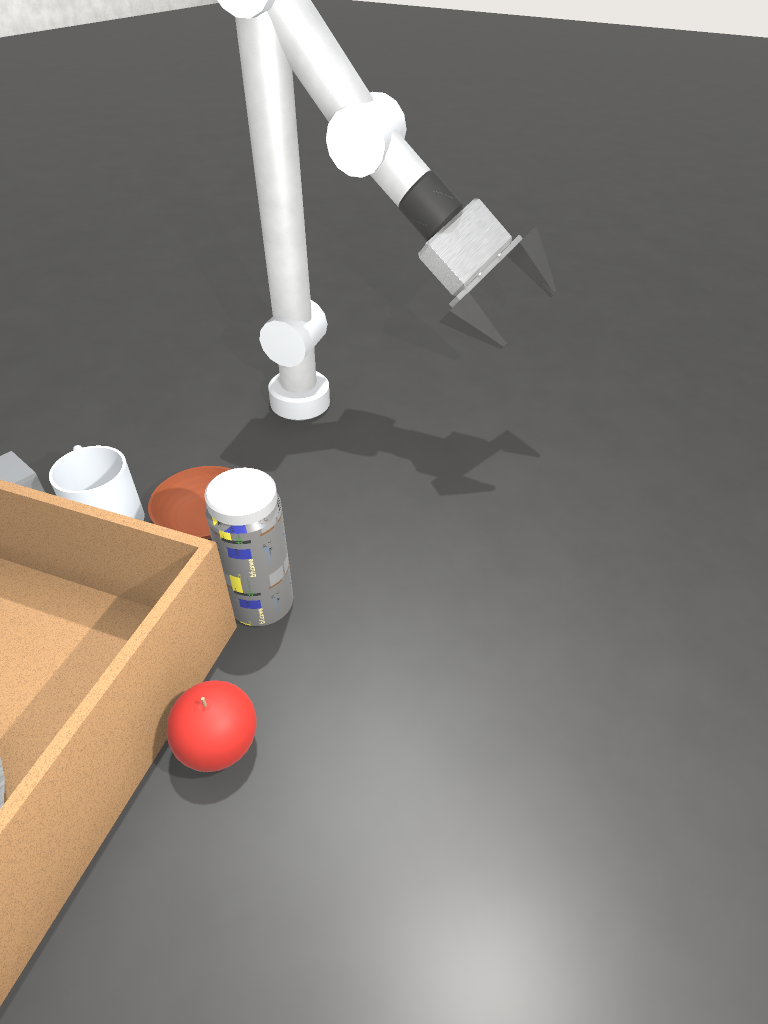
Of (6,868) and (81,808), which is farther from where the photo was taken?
(81,808)

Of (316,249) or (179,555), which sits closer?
(179,555)

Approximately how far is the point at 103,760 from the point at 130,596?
20.2cm

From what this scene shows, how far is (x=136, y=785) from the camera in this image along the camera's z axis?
489 mm

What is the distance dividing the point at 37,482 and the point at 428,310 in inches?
26.43

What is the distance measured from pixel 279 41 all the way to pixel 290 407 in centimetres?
38.4

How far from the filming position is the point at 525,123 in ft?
6.439

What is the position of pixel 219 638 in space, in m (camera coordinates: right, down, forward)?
(-0.150, 0.115, 0.568)

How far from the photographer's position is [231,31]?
311.2cm

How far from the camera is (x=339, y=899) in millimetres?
438

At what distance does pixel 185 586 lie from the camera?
0.484 metres

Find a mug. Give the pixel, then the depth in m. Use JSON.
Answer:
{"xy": [94, 474], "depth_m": 0.687}

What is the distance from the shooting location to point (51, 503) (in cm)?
54.2

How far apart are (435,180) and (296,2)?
0.617 feet

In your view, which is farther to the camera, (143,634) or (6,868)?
(143,634)

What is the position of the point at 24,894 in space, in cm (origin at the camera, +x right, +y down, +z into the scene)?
(-22.3, 23.8, 38.8)

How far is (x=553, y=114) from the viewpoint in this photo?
205.3cm

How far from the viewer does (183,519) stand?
69.3cm
